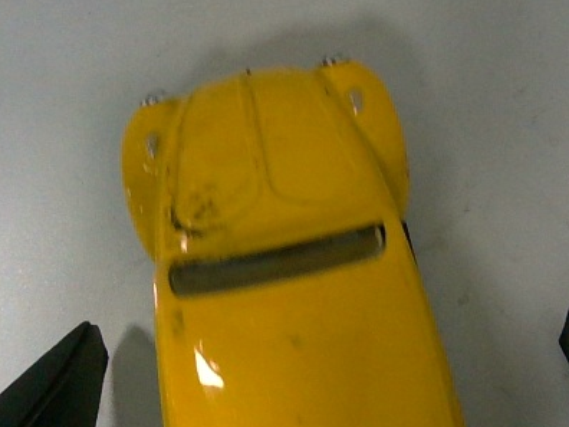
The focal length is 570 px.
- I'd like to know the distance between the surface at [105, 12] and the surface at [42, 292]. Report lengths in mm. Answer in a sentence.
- In the real scene, the surface at [105, 12] and the surface at [42, 292] are separated by 56 mm, point to point.
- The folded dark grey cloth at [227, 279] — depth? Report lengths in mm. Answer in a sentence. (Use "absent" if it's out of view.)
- absent
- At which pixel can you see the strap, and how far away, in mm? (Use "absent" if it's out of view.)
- absent
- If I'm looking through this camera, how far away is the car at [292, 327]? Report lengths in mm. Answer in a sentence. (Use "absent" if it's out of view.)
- From the viewpoint of this photo, the car at [292, 327] is 79 mm away.
